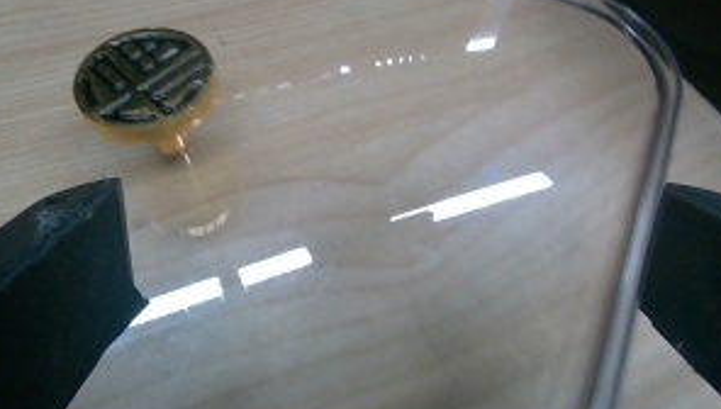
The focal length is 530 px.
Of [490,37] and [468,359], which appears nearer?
[468,359]

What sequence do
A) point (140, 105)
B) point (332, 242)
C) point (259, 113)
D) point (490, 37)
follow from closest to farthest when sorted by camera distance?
point (140, 105), point (332, 242), point (259, 113), point (490, 37)

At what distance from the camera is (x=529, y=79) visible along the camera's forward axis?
0.17 meters

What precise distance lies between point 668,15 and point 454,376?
0.14 m

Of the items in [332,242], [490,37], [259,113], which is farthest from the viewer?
[490,37]

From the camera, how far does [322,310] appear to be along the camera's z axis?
0.425 ft

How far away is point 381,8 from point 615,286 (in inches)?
4.61

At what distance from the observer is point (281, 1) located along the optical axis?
185 mm

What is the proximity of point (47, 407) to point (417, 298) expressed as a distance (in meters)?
0.09

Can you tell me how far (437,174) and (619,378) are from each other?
6.7cm

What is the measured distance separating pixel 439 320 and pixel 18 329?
93 mm

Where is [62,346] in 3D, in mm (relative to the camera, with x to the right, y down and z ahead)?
(-39, 19, 68)

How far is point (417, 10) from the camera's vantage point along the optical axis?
0.19m

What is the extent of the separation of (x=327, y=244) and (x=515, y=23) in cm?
10.7

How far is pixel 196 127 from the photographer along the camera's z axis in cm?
15.5

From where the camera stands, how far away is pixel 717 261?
0.07 meters

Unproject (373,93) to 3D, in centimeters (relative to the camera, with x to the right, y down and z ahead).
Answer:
(0.4, -3.5, 16.5)

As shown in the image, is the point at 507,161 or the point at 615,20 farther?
the point at 615,20

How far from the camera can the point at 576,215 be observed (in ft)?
0.48

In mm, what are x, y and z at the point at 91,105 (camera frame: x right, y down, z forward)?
(-61, -22, 116)

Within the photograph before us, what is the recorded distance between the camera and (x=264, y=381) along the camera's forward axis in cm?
12.1

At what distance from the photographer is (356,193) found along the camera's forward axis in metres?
0.15

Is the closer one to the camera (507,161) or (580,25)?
(507,161)
